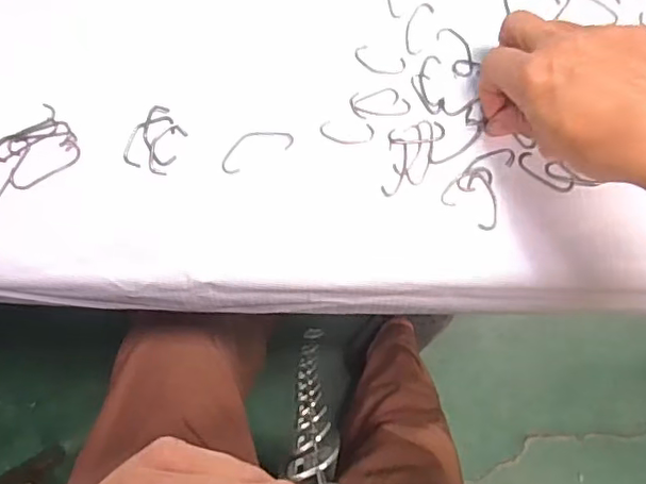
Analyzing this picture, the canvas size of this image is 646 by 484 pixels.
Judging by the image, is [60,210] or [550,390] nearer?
[60,210]

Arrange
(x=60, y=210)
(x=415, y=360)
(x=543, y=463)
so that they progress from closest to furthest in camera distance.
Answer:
(x=60, y=210), (x=415, y=360), (x=543, y=463)

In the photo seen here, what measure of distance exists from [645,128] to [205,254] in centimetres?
23.2

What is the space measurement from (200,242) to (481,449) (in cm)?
89.1

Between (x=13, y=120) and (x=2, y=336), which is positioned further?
(x=2, y=336)

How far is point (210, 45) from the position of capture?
37.5 centimetres

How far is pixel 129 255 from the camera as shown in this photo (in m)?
0.359

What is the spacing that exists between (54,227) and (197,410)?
0.205 meters

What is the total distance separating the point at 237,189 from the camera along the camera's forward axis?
0.363m

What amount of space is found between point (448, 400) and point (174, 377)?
0.706 metres

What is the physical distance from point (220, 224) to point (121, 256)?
0.062 m

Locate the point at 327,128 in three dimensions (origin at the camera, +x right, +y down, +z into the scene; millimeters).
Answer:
(2, -69, 370)

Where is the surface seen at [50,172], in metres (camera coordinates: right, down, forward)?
(-0.167, -0.042, 0.365)

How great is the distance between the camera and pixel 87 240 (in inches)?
14.19

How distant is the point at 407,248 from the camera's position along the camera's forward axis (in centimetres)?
36.4

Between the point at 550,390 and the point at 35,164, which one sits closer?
the point at 35,164

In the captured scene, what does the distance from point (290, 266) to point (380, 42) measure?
0.148 meters

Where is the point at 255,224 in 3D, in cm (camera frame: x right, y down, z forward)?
(-4.0, -1.0, 36.4)

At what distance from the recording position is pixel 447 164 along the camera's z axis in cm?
36.9

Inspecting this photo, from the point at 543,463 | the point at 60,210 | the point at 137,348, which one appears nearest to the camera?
the point at 60,210

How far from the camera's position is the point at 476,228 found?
0.365 m

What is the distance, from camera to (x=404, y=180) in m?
0.367

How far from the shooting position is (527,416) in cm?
112.9
